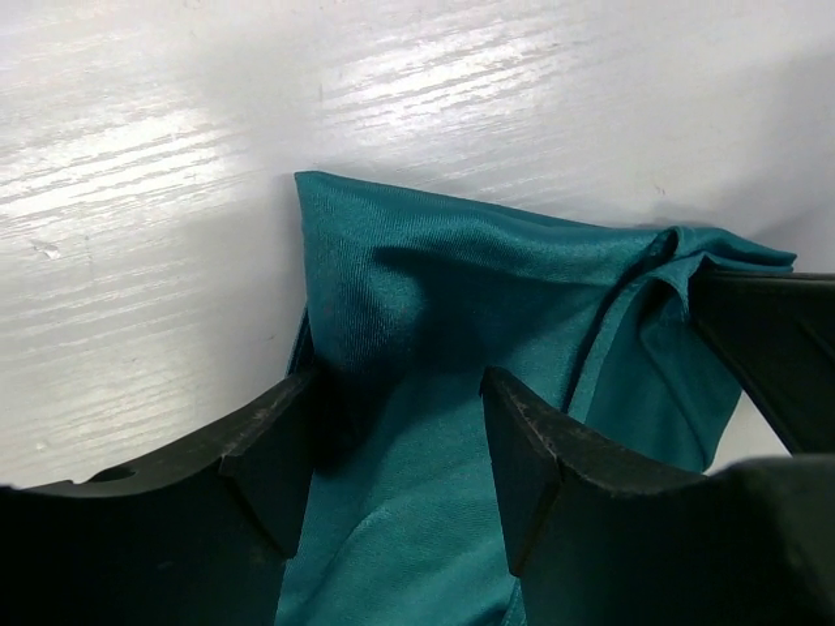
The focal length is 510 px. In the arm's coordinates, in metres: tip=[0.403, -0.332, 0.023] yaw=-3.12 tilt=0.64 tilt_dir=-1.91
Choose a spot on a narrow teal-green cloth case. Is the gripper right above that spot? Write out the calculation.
Narrow teal-green cloth case: pixel (433, 287)
Where the gripper would land: (401, 375)
Error right in the picture ≈ 0.010 m
Error up in the picture ≈ 0.027 m
Picture right, in the arm's axes = (cos(yaw), sin(yaw)) = (cos(-3.12), sin(-3.12)) = (-1.000, -0.022)
Picture up, in the arm's axes = (-sin(yaw), cos(yaw)) = (0.022, -1.000)
Move = error right * picture right + error up * picture up = 0.010 * (-1.000, -0.022) + 0.027 * (0.022, -1.000) = (-0.009, -0.027) m
Target = tip + move = (0.403, -0.332) + (-0.009, -0.027) = (0.394, -0.359) m
Length of the move = sqrt((-0.009)^2 + (-0.027)^2) = 0.028 m
Lined up (within 0.02 m)? 0.028 >= 0.02, so no
